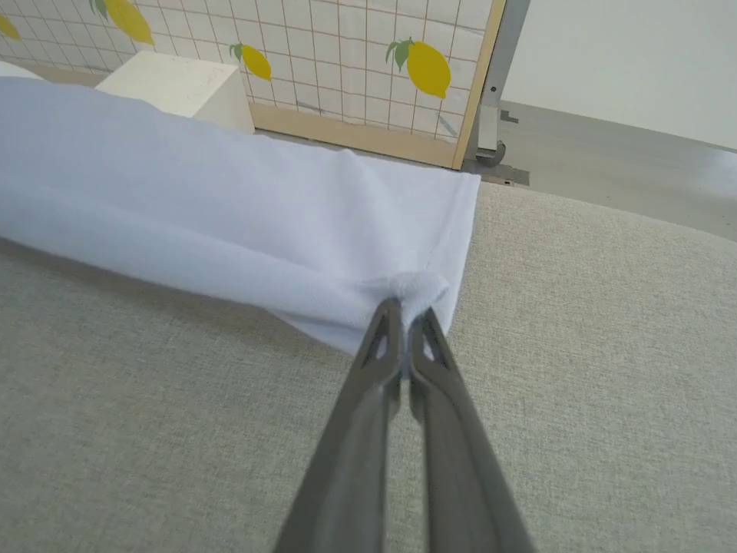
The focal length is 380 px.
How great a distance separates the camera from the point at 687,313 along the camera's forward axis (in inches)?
8.85

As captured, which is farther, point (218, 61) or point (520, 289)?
point (218, 61)

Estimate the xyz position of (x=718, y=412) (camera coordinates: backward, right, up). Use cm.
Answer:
(-18.8, 18.8, -7.4)

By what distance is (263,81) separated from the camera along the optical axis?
2.575 ft

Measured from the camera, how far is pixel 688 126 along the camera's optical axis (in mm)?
780

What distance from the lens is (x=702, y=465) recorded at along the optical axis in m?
0.172

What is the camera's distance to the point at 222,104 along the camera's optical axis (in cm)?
75.2

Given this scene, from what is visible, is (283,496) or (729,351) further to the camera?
(729,351)

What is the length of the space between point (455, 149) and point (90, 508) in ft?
2.602

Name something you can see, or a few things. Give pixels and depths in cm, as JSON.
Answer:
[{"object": "glossy pale floor", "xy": [666, 160], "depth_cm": 87.7}]

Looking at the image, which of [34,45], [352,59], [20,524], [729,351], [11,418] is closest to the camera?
[20,524]

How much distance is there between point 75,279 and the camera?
0.214 metres

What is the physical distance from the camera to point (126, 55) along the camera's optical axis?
0.819 m

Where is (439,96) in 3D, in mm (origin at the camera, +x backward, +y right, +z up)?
(-711, 136, 342)

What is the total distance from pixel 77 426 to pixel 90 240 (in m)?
0.082

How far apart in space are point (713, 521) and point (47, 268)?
0.363m

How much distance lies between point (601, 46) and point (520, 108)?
195 millimetres

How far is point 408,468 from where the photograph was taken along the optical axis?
0.158 m
